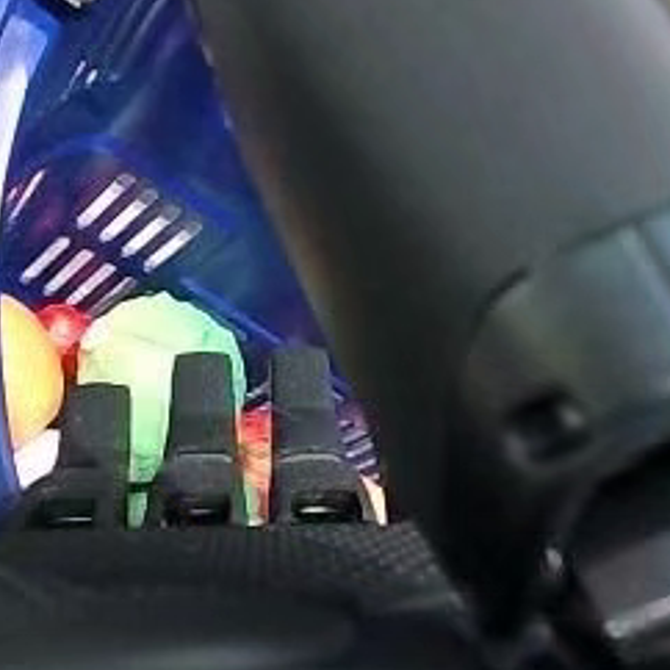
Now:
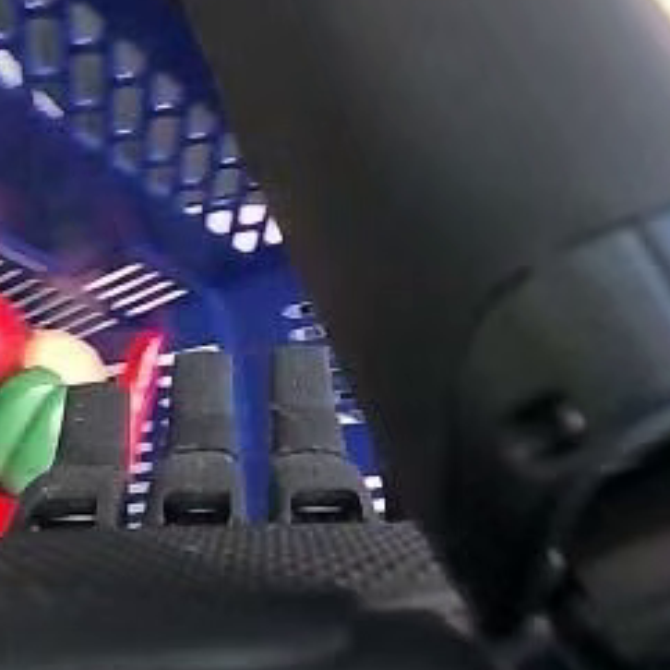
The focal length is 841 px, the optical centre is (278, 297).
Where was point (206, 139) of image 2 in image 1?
hidden
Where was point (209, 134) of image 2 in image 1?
hidden
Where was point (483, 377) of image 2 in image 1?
on the gripper
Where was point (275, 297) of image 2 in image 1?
hidden
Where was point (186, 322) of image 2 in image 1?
hidden
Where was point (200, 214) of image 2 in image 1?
hidden
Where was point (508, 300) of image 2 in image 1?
on the gripper
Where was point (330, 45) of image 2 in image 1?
on the gripper
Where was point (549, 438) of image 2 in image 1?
on the gripper
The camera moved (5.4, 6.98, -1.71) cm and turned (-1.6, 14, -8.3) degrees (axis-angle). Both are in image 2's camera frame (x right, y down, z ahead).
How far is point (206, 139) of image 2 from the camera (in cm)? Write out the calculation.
Same point in image 1: hidden, so can't triangulate
Depth by eye ~ 44.6 cm
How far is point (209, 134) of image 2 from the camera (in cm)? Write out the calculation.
Same point in image 1: hidden, so can't triangulate
Depth by eye ~ 44.3 cm
